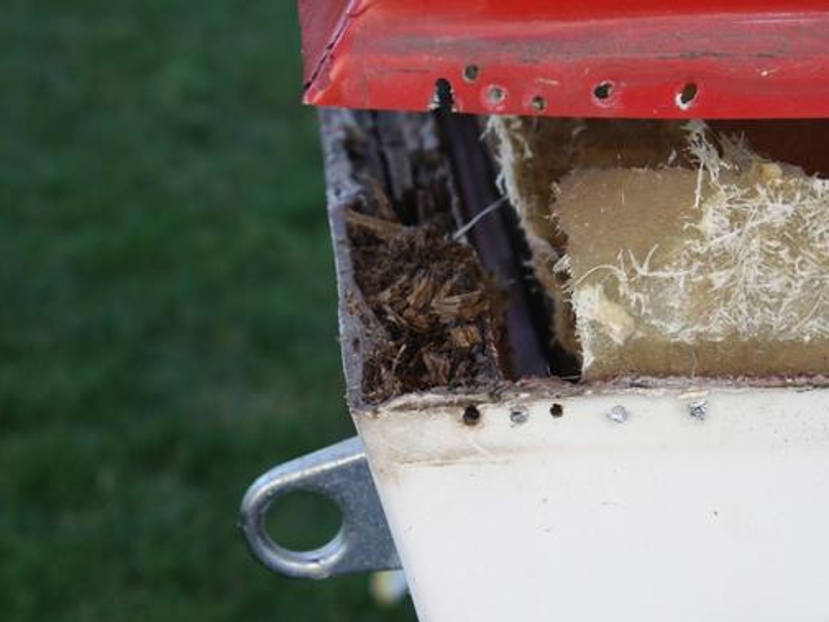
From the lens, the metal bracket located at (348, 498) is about 80cm away.
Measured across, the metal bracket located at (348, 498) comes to 5cm.
